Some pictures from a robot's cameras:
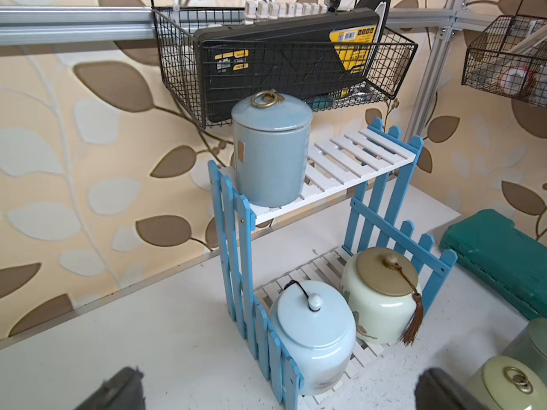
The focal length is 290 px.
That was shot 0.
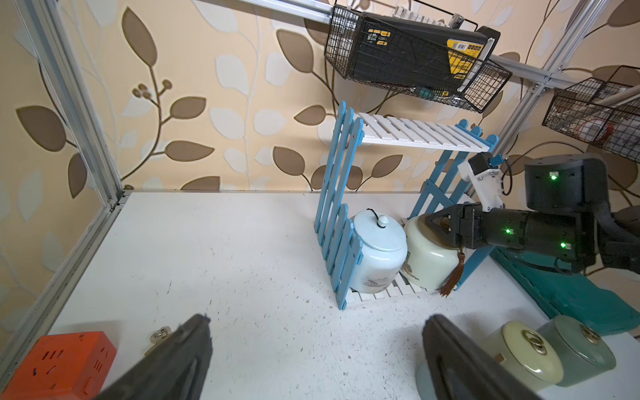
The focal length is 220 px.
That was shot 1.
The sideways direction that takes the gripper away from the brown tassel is left.
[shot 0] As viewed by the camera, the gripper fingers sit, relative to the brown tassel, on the left.
